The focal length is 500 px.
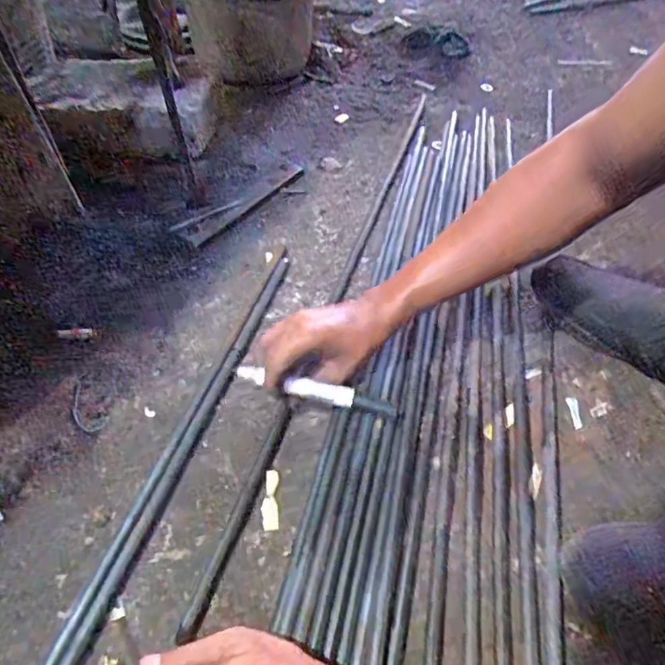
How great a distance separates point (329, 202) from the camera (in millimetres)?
713

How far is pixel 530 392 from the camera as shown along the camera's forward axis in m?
0.529

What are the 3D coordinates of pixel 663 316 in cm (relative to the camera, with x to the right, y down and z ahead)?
(33.6, -1.7, 51.0)

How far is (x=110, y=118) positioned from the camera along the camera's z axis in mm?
661

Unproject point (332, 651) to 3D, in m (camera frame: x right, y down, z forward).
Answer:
(0.000, 0.238, 0.375)

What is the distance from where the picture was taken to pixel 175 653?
1.073ft

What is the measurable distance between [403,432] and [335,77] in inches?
28.73

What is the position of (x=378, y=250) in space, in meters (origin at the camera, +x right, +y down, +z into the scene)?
(0.059, -0.104, 0.642)

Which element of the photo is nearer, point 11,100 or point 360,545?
point 360,545

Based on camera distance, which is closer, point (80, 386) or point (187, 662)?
point (187, 662)

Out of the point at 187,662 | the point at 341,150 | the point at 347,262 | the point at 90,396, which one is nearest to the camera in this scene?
the point at 187,662

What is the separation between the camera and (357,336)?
46.8 centimetres

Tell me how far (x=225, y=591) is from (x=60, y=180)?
49.0cm

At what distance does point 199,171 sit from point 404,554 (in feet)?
1.882

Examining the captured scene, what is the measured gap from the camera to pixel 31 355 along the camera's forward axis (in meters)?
0.538

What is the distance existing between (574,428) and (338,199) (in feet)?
1.397

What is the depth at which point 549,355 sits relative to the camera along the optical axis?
0.554m

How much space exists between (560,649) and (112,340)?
514 mm

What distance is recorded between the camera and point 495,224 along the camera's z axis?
0.438 meters

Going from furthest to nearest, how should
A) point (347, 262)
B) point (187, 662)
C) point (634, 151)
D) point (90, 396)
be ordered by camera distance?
point (347, 262), point (90, 396), point (634, 151), point (187, 662)

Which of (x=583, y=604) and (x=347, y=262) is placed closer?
(x=583, y=604)

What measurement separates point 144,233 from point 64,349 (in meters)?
0.178

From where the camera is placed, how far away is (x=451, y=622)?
396 millimetres
